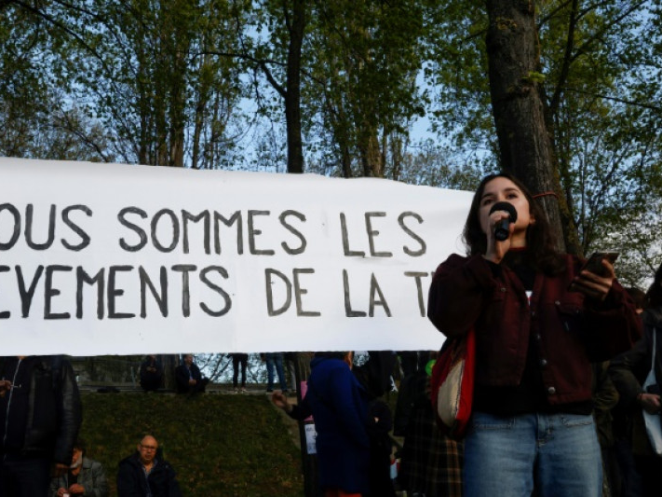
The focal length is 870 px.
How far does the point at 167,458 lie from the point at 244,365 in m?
7.53

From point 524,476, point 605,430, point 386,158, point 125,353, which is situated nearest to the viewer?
point 524,476

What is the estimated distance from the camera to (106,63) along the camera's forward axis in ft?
55.3

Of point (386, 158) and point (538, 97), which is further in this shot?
point (386, 158)

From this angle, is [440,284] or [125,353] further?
[125,353]

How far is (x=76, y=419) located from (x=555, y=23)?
58.9 feet

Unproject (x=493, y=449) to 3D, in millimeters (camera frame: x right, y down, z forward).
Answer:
(556, 687, 3013)

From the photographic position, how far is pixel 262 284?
4139 millimetres

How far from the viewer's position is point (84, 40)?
1647cm

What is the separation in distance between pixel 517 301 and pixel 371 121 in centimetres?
1271

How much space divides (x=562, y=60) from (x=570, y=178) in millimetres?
4468

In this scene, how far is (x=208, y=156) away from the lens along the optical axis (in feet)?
89.1

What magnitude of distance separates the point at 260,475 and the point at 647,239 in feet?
75.8

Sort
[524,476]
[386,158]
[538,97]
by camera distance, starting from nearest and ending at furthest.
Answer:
[524,476] → [538,97] → [386,158]

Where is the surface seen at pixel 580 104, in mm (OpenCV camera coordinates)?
(7558, -4348, 26840)

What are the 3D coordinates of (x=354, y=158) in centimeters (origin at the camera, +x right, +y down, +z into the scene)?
(66, -259, 2511)

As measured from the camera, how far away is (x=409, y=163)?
3358cm

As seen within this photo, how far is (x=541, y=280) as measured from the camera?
3268mm

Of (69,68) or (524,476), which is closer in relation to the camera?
(524,476)

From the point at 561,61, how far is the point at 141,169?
730 inches

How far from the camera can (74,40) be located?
16.1m

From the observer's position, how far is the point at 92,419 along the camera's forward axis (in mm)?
17014

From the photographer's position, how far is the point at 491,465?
119 inches
